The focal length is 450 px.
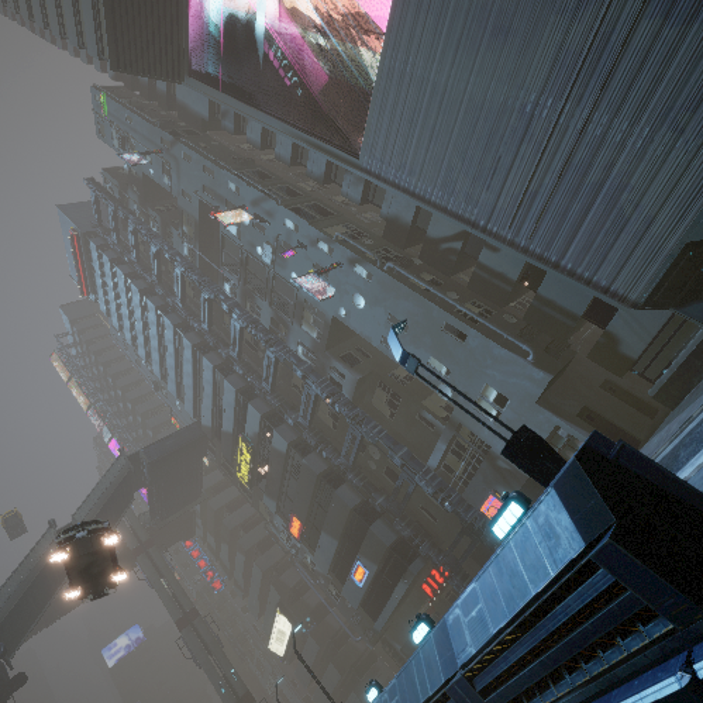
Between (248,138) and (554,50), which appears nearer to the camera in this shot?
(554,50)

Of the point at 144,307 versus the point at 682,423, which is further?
the point at 144,307

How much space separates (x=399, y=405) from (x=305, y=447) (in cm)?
753

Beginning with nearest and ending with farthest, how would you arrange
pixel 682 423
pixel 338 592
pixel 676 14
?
pixel 676 14 < pixel 682 423 < pixel 338 592

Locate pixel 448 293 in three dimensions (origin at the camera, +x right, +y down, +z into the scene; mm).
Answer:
(4801, -2938, 22641)

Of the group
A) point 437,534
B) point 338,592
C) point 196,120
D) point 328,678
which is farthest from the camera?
point 328,678

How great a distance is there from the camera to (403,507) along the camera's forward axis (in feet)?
85.4

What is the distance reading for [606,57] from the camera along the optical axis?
41.3 ft

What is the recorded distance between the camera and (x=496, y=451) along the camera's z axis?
22490 millimetres

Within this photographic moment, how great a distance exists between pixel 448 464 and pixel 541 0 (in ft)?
70.5

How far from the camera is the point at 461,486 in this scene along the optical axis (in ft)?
86.3

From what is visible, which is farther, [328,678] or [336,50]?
[328,678]

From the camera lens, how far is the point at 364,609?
3199cm

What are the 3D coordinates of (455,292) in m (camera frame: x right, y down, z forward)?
(5.24, -3.06, 23.01)

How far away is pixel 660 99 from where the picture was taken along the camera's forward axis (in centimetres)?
1221

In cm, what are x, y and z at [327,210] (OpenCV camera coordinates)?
(-158, -895, 2802)

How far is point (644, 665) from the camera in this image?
6407 mm

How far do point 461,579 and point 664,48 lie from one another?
79.3 ft

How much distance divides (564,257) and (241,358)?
81.0ft

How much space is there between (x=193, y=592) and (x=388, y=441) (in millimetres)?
64717

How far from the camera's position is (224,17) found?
4436cm

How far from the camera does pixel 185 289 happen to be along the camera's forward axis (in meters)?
36.4

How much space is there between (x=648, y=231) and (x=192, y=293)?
113 feet
